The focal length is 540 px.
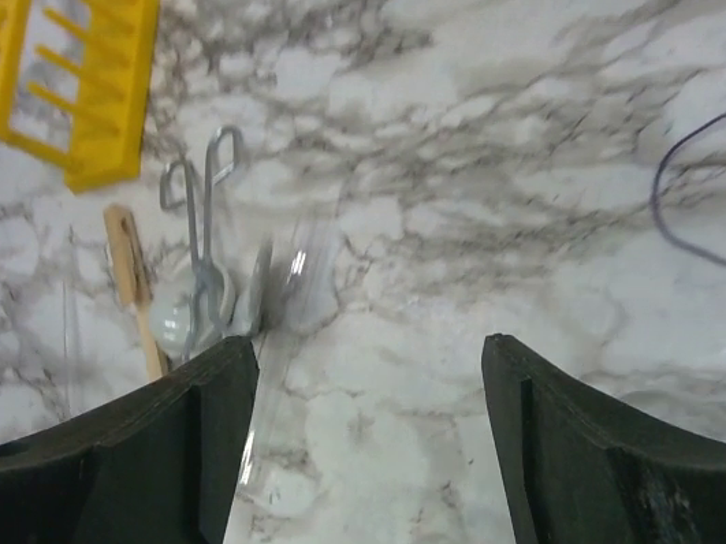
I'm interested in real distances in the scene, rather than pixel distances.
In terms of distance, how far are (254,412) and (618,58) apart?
28.7cm

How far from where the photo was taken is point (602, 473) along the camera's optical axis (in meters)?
0.07

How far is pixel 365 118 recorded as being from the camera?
34.4 cm

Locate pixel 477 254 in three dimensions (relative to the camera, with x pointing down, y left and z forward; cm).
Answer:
(-0.9, -6.2, 28.6)

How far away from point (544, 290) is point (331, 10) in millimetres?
254

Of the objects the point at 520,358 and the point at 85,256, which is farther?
the point at 85,256

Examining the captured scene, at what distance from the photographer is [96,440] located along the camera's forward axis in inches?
3.18

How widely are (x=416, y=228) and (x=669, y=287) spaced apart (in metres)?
0.13

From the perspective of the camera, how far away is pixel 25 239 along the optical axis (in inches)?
19.49

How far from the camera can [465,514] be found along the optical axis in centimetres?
25.6

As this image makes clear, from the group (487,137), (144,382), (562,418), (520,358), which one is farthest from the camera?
(144,382)

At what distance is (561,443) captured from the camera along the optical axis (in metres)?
0.08

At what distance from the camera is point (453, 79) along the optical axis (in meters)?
0.32

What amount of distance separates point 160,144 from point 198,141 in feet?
0.14

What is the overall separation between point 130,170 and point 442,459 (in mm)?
331

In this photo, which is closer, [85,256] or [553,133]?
[553,133]

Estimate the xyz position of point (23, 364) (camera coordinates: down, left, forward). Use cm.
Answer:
(7.6, 27.9, 45.2)

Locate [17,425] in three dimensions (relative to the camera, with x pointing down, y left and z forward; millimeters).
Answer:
(123, 276, 438)

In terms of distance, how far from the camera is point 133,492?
81 mm

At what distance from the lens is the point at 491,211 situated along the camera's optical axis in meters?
0.29

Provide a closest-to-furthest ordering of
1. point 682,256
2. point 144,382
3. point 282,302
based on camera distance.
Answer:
point 682,256
point 282,302
point 144,382

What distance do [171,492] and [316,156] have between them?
0.937ft

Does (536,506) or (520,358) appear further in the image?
(520,358)
